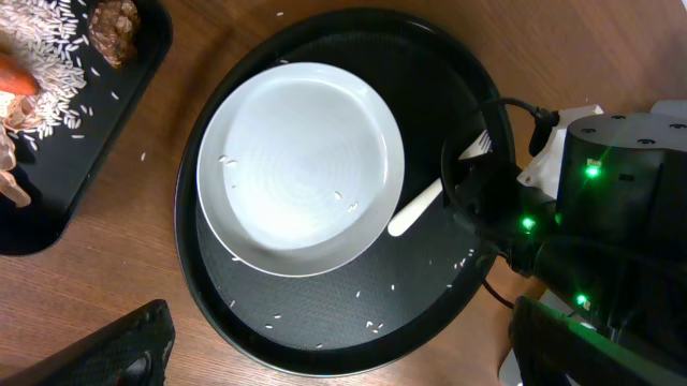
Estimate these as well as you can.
The planar move that aligns the end effector with the carrot @ (x=17, y=80) is 20.7 cm to the left and 4.0 cm up.
The side-to-side move that centers the gripper on the plate @ (x=298, y=176) is 4.2 cm to the left.
For the fingers to line up with the black tray @ (x=56, y=171), the hand should shift 20.5 cm to the left.
